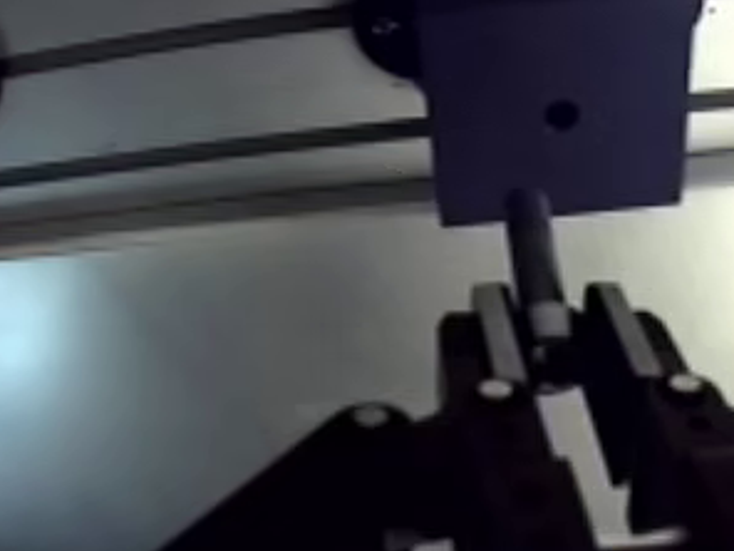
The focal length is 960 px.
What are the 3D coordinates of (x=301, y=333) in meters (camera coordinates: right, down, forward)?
(-0.029, 0.025, 0.416)

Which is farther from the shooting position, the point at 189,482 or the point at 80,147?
the point at 189,482

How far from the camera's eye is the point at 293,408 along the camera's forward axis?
1.484 ft

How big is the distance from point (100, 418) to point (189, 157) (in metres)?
0.167

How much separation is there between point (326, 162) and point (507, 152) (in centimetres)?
10.9

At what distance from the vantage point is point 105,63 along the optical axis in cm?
32.8

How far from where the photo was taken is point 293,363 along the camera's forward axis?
43.0 cm

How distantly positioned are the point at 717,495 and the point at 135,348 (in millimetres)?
351

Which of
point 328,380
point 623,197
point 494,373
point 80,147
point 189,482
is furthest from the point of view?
point 189,482

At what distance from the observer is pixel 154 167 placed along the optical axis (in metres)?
0.363

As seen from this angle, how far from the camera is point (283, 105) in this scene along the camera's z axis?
0.340m

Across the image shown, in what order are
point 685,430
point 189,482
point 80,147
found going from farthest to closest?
point 189,482 → point 80,147 → point 685,430

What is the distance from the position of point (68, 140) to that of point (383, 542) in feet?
0.866

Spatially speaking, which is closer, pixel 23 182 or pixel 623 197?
pixel 623 197

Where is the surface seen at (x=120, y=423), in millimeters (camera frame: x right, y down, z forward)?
(-123, 75, 464)

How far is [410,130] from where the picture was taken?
0.351m

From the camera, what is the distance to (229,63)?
0.328 meters

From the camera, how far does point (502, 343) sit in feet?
0.504

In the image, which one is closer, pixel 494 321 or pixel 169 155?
pixel 494 321

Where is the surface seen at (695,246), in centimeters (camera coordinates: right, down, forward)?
(13.4, -1.1, 37.3)

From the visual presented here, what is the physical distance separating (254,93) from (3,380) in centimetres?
21.0

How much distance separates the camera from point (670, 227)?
0.366 m

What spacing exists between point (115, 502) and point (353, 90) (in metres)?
0.302
